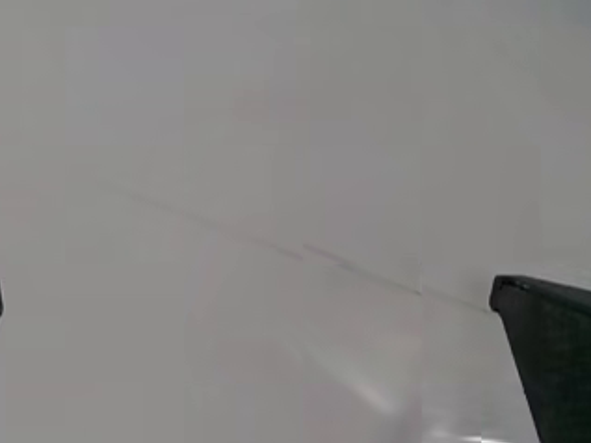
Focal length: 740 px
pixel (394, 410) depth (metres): 0.262
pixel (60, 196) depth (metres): 0.311
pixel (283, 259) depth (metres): 0.303
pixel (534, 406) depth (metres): 0.101
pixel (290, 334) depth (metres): 0.279
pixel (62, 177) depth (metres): 0.318
